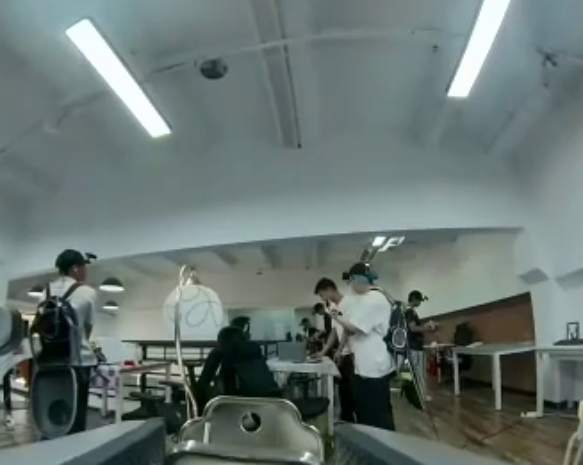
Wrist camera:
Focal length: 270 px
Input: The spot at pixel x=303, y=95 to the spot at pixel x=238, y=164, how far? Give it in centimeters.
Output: 120.3 centimeters
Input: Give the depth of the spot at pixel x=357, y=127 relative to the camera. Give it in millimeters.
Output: 3351 millimeters
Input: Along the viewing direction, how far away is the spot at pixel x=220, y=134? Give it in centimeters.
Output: 340.0 centimeters
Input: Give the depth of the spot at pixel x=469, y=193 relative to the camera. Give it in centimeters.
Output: 306.5 centimeters
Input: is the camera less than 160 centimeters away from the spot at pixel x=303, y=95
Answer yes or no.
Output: no
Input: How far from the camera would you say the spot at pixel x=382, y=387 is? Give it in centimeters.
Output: 172.8 centimeters
